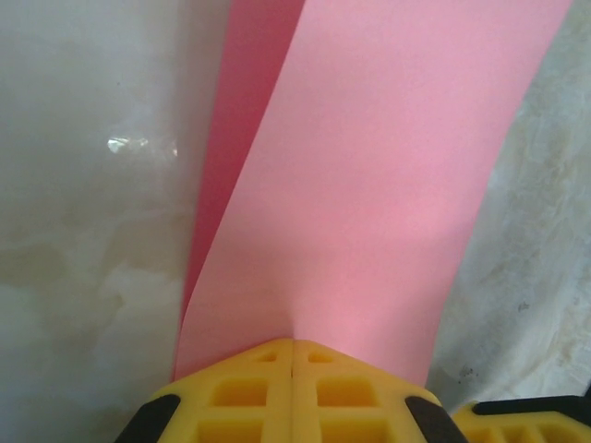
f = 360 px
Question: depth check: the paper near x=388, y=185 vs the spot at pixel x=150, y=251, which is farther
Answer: paper near x=388, y=185

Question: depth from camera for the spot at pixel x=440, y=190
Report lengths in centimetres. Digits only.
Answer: 11.6

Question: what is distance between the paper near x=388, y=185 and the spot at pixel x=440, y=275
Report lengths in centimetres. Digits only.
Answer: 4.8

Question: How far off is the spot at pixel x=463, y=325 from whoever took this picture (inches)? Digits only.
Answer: 5.9

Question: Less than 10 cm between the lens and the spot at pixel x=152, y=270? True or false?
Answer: True.

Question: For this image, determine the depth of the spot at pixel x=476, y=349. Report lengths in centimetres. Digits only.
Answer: 16.4

